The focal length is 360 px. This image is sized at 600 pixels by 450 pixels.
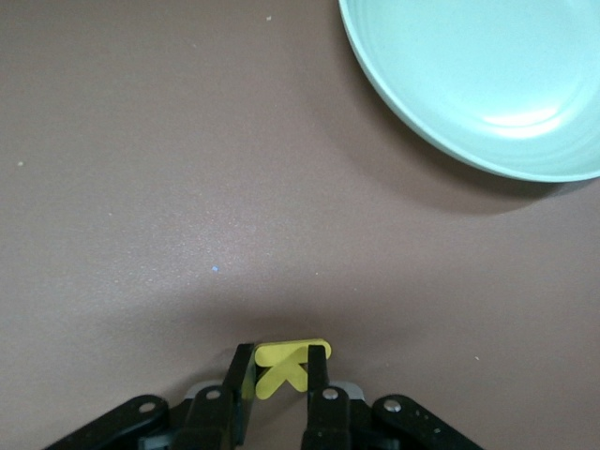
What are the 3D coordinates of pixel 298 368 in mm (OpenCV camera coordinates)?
(-2, 61, 158)

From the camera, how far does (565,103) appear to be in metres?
0.206

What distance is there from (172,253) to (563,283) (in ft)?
0.658

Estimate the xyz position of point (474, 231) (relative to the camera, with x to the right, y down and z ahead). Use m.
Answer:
(0.090, 0.001, 0.188)

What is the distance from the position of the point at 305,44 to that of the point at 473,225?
0.424 ft

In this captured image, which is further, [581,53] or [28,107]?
[581,53]

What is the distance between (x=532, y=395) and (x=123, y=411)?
0.610ft

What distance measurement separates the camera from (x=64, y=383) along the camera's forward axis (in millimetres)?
148

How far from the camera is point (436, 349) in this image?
175mm

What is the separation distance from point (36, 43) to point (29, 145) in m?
0.049

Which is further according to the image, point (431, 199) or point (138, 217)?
point (431, 199)

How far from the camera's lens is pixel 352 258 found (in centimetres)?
17.6

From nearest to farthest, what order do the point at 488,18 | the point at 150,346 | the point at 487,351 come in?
the point at 150,346 < the point at 487,351 < the point at 488,18

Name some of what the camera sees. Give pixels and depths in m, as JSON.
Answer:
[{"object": "pale green plate", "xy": [487, 85], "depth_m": 0.201}]

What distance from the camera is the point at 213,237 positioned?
167mm

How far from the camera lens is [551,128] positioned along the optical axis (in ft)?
0.660

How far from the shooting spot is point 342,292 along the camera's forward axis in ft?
0.565

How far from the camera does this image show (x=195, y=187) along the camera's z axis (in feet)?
0.554
